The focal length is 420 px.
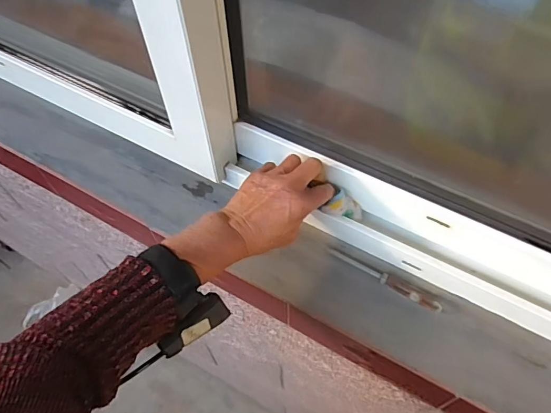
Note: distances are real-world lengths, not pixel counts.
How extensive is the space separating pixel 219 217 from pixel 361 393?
0.33 meters

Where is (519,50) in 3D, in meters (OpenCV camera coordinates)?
(0.974, -0.624, 1.609)

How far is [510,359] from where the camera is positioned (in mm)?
431

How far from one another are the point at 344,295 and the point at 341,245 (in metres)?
0.06

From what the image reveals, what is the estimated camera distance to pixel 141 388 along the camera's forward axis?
1238 mm

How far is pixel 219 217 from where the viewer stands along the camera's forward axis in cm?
42.1

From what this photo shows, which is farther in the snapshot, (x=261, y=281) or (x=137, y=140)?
(x=137, y=140)

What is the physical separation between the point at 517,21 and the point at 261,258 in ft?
5.62

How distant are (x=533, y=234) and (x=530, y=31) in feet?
5.25

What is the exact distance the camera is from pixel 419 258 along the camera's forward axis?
46.7cm

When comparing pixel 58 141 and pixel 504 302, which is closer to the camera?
pixel 504 302

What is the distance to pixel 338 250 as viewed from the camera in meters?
0.50

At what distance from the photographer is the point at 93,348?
316 millimetres

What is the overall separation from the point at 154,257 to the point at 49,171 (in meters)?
0.32

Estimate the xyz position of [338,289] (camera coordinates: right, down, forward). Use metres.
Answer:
(0.073, 0.095, 0.475)

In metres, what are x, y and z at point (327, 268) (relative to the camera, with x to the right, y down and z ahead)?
(0.061, 0.072, 0.482)

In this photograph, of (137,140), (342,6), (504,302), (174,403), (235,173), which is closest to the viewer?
(504,302)

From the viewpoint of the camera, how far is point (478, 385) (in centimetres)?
41.3

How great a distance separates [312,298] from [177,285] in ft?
0.56

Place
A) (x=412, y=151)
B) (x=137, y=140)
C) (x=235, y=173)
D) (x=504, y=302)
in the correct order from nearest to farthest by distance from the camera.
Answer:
(x=504, y=302), (x=235, y=173), (x=137, y=140), (x=412, y=151)

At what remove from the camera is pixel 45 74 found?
1.960 ft

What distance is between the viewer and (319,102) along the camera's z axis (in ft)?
1.70

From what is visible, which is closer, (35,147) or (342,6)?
(35,147)
